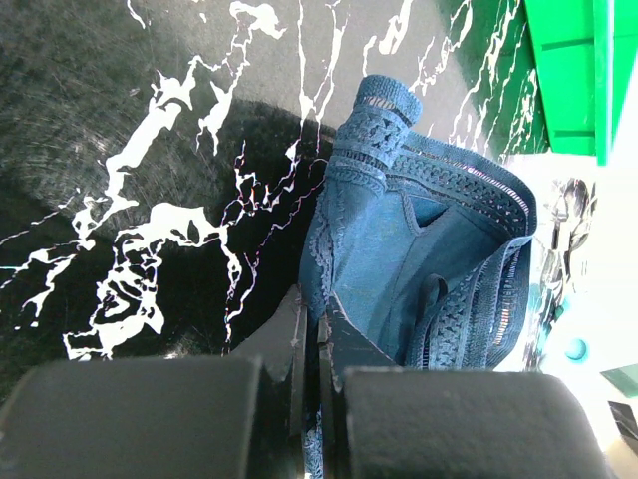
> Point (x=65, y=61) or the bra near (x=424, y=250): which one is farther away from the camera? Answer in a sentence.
The bra near (x=424, y=250), it's more distant.
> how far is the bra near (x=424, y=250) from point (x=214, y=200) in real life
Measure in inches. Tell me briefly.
About 3.8 in, straight-line.
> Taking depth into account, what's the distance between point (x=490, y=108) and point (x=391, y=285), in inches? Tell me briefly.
Roughly 8.4 in in a straight line.
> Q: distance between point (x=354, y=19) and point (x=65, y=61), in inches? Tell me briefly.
approx 4.8 in
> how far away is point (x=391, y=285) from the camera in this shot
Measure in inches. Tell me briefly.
Roughly 6.9 in from the viewpoint.
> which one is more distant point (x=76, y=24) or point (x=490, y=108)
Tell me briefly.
Point (x=490, y=108), by depth.
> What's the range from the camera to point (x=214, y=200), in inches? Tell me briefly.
Somewhere near 5.3 in.
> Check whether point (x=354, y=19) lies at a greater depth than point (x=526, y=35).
No
